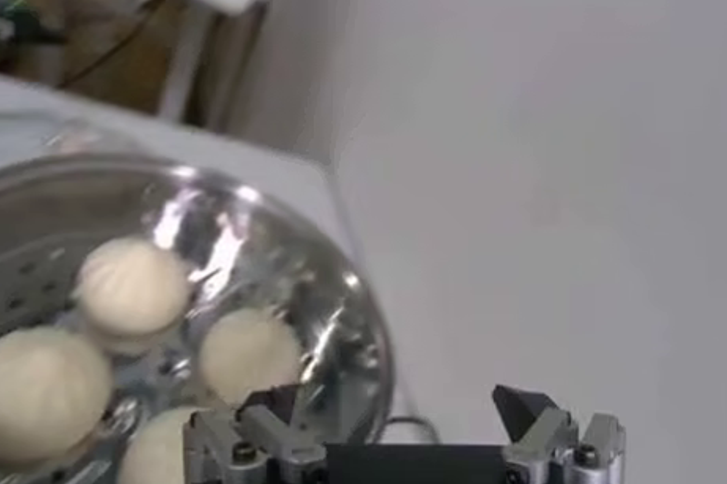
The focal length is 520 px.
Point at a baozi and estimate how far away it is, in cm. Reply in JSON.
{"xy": [134, 286], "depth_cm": 36.6}
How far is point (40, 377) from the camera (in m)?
0.28
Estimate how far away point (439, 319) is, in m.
0.66
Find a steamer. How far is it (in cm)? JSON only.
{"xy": [336, 281], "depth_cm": 43.0}
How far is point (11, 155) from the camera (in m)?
0.64
